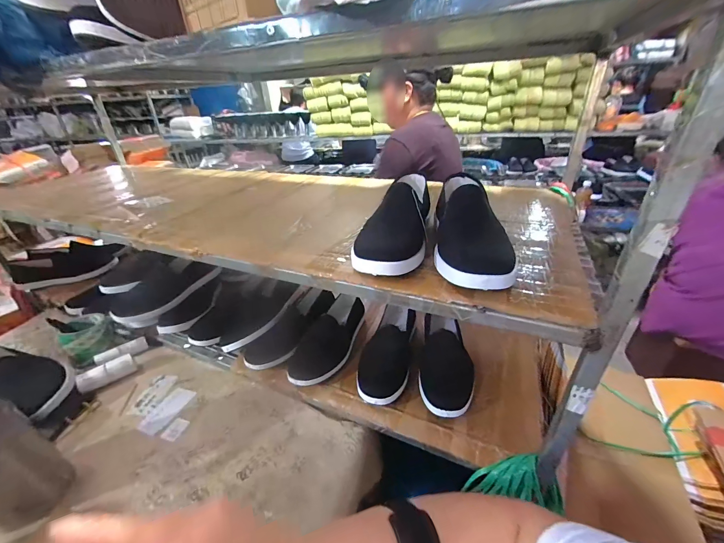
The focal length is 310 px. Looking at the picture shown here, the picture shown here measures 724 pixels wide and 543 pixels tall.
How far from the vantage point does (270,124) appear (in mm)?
2574

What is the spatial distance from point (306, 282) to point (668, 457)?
0.968 metres

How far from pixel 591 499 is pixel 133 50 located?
1.148 meters

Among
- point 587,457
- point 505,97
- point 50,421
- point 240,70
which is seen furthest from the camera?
point 505,97

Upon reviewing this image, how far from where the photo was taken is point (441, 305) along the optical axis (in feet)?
1.180

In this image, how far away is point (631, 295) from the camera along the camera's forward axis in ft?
0.876

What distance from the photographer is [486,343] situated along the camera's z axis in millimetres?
690

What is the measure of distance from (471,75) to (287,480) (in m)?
2.219

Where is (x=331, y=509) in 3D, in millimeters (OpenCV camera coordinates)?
(-46, 356, 463)

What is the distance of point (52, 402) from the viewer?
0.582m

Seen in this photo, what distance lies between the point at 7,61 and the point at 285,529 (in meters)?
0.717

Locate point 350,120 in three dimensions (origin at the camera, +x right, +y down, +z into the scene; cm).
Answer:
(-8.6, -108.3, 222.2)

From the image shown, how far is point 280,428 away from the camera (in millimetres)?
573

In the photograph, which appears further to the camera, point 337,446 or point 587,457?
point 587,457

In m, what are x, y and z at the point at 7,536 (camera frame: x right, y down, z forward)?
(-0.512, 0.383, 0.447)

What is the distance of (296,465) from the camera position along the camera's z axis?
52.0 cm

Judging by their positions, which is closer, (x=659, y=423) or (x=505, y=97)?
(x=659, y=423)

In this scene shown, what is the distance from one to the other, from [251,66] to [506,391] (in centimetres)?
96.1

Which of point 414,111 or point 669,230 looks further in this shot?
point 414,111

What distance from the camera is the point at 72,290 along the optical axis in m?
1.070

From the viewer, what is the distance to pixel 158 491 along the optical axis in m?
0.477

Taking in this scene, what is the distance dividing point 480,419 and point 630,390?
2.661ft

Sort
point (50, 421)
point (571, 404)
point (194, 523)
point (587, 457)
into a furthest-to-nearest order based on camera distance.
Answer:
point (587, 457) → point (50, 421) → point (571, 404) → point (194, 523)
